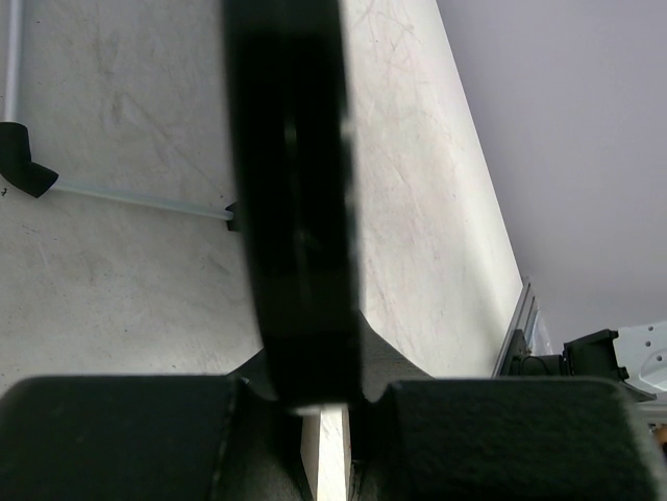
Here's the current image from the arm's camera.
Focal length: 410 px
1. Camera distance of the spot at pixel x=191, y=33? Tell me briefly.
Approximately 8.7 inches.
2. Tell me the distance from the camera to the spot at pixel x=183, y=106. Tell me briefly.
Close to 8.1 inches.
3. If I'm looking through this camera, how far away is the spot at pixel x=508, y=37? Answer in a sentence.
That's 27.8 inches.
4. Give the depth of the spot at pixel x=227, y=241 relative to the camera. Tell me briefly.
8.3 inches, roughly.
